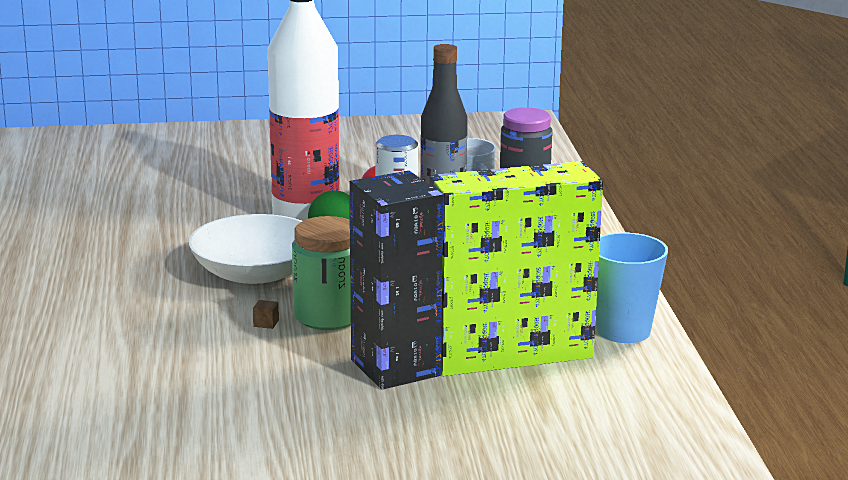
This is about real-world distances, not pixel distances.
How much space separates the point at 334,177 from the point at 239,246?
0.159 metres

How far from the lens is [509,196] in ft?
5.553

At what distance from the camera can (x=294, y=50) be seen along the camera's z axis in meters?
2.021

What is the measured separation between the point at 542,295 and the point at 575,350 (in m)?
0.082

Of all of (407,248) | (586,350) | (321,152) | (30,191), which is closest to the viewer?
(407,248)

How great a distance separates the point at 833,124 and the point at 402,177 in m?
2.887

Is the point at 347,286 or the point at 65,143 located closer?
the point at 347,286

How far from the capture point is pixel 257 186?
2.258m

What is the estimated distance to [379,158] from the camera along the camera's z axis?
2031 mm

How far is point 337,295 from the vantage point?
6.016 feet

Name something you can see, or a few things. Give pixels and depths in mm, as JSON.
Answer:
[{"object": "bowl", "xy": [246, 247], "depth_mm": 2041}, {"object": "cup", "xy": [628, 285], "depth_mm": 1793}]

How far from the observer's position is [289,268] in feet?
6.350

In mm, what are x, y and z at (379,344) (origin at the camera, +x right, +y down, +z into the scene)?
(-46, 109, 1709)

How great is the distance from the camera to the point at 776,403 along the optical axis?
2.965 metres

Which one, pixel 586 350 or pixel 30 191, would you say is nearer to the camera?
pixel 586 350

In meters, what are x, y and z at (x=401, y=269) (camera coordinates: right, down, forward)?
(-0.023, 0.030, 1.683)

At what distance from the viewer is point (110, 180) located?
2.275 metres

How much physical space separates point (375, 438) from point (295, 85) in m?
0.568
